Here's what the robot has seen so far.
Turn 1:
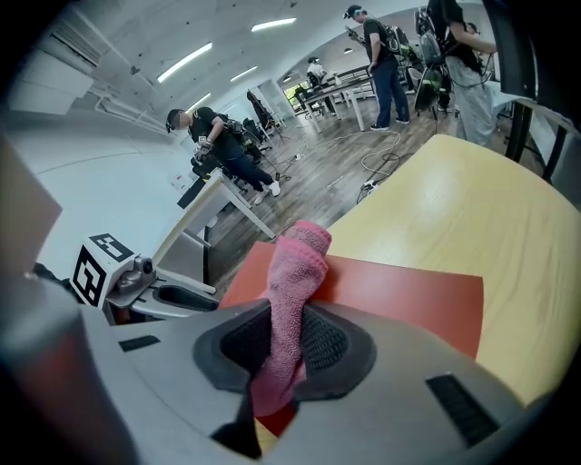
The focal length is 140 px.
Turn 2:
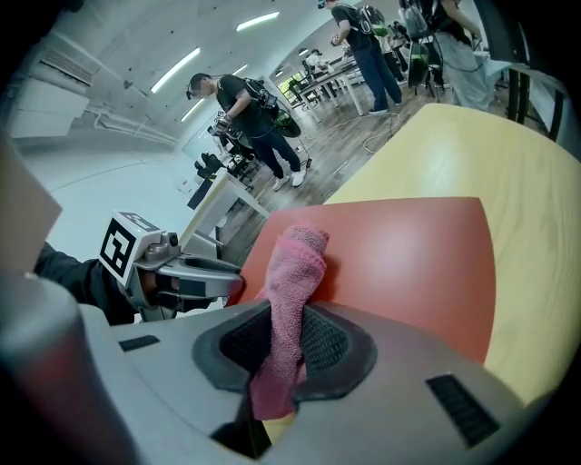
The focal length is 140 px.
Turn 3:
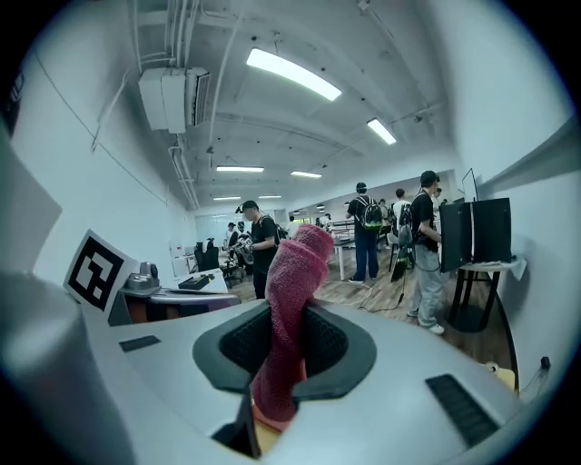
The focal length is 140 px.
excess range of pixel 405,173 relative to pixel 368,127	1.6 feet
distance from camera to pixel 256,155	12.9 feet
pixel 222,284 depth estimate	4.1 feet
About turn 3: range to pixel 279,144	11.6 feet
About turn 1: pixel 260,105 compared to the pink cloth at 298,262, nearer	The pink cloth at 298,262
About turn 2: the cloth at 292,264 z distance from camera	0.3 feet
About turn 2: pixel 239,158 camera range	9.2 feet
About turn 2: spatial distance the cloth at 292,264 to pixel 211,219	7.0 feet
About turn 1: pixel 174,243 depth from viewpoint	4.6 feet
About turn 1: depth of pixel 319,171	5.6 feet
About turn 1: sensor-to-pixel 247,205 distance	6.7 feet
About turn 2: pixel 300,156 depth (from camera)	6.8 feet
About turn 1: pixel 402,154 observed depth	3.7 feet
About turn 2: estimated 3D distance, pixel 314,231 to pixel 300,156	7.6 feet
